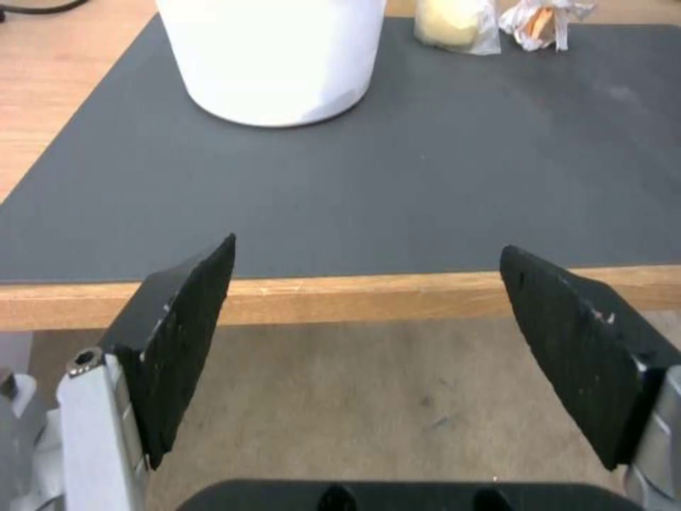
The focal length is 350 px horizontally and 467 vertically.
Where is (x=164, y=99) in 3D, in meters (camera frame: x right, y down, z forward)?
(-0.167, -0.114, 0.329)

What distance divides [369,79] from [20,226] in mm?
294

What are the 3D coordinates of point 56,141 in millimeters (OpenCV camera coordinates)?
(-232, -71, 281)

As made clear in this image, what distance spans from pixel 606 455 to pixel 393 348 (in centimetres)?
112.1

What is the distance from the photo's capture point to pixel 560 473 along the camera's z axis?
962 mm

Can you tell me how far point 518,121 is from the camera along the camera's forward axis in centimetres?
33.5

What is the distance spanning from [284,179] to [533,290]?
0.194 m

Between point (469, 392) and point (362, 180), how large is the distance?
0.994 meters

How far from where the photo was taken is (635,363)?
2.99 inches

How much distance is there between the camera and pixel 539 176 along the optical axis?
0.282m

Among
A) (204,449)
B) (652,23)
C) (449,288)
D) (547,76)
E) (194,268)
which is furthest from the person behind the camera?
(204,449)

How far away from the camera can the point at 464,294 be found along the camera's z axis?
0.212 metres

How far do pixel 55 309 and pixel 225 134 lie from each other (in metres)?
0.158

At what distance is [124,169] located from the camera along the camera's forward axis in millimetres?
264

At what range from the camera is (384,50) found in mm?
425

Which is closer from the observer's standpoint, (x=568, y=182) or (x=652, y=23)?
(x=568, y=182)

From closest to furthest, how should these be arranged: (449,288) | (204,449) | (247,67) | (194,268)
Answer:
(194,268) < (449,288) < (247,67) < (204,449)

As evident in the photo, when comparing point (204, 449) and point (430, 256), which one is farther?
point (204, 449)

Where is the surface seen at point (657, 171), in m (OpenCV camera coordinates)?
(0.273, -0.056, 0.294)

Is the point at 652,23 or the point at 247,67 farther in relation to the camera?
the point at 652,23

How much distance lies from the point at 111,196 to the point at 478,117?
0.320 metres

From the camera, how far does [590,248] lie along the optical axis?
23.4 centimetres

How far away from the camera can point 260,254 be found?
8.58 inches
